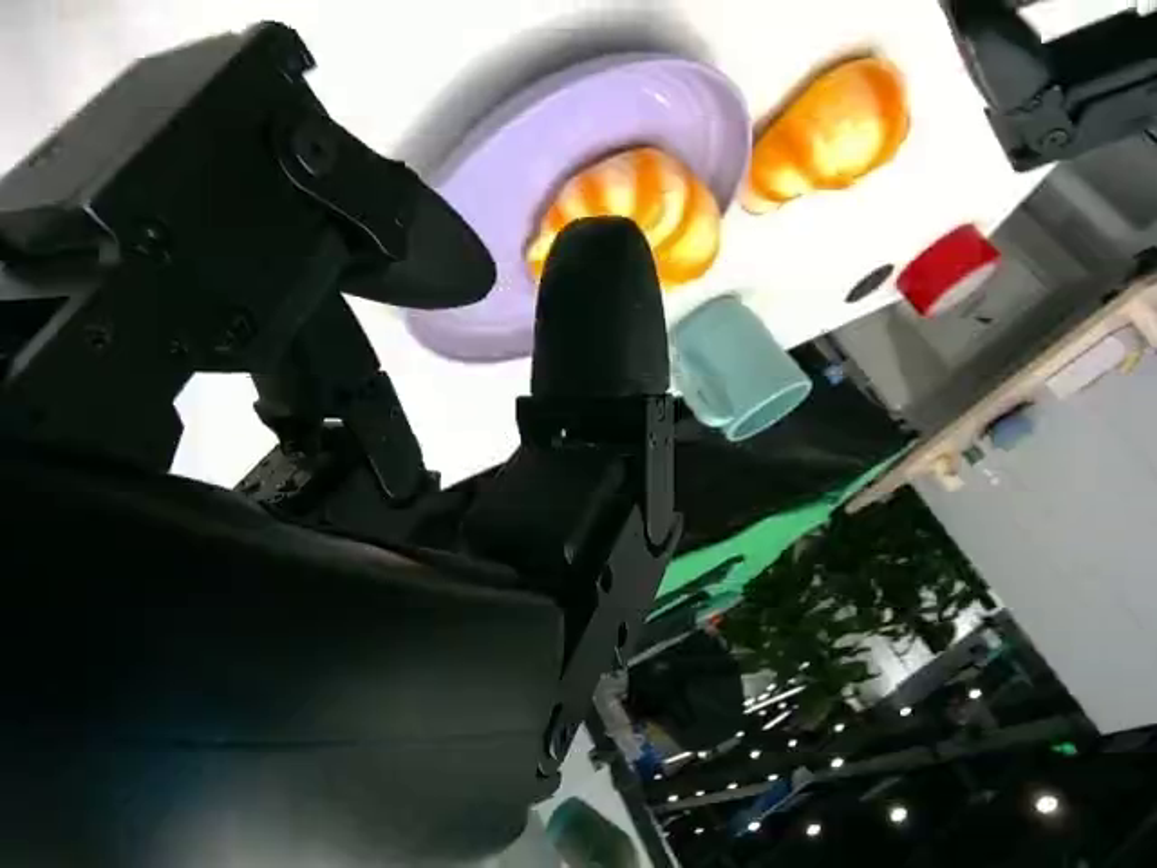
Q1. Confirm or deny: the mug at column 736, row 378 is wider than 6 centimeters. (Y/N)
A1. Y.

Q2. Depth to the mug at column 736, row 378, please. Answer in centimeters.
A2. 53.4 centimeters.

